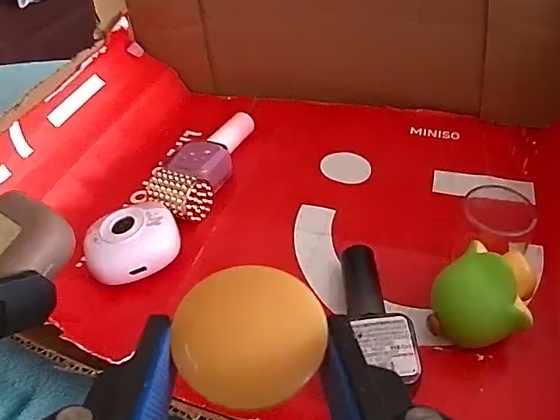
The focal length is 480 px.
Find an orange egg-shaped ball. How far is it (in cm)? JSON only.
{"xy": [246, 329], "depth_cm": 10.7}
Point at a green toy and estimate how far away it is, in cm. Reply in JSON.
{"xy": [479, 308], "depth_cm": 17.6}
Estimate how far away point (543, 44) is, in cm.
26.2
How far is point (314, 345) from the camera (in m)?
0.106
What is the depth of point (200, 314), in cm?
11.3
